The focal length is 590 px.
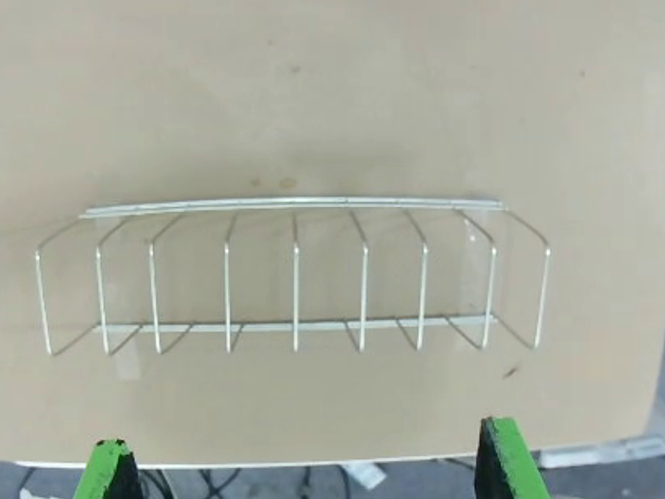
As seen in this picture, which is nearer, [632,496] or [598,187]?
[598,187]

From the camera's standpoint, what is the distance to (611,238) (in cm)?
43.4

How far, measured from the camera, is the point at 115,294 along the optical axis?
42.0cm

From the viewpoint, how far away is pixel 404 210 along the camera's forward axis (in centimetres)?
42.1

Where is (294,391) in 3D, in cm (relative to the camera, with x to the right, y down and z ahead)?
(-2.8, 10.7, 44.4)

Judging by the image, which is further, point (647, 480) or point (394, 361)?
point (647, 480)

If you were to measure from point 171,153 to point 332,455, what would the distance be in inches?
10.31

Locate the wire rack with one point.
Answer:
(294,279)

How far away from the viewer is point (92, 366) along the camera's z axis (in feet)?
1.41

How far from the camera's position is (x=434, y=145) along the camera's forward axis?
0.41m

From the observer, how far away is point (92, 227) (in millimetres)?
409

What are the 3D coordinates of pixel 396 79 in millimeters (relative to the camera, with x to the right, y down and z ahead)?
(44, -118, 403)

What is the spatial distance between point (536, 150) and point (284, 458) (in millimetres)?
306

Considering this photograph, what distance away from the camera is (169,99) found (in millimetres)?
396

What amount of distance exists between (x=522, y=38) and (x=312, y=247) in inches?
8.45

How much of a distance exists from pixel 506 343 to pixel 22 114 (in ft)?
1.32

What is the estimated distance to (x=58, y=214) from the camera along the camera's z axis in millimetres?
405
